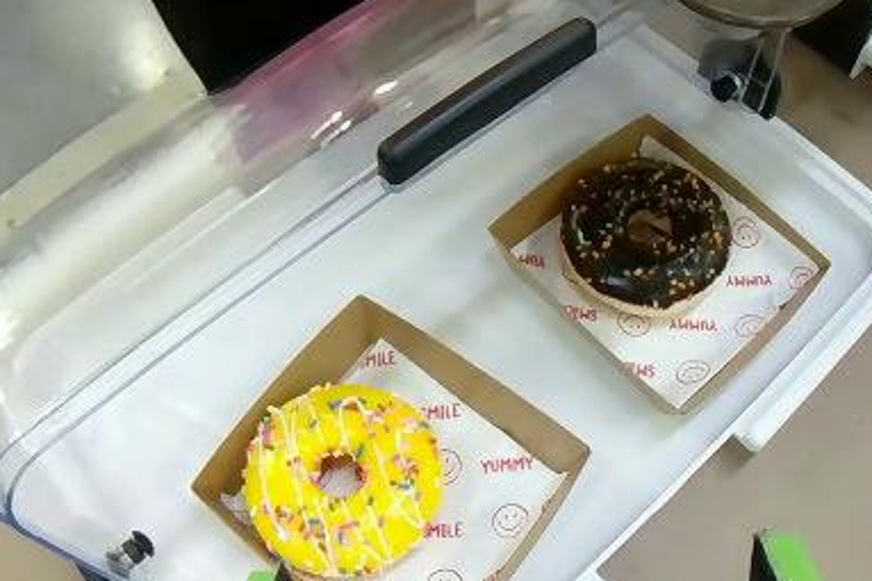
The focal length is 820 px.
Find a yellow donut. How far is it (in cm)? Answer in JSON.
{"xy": [317, 532], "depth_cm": 35.3}
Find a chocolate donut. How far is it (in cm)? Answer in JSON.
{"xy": [643, 226], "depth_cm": 43.6}
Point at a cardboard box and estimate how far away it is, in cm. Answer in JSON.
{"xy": [363, 322], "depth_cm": 41.2}
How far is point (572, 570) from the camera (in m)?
0.372
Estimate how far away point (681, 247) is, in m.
0.428
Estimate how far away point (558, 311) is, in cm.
43.2
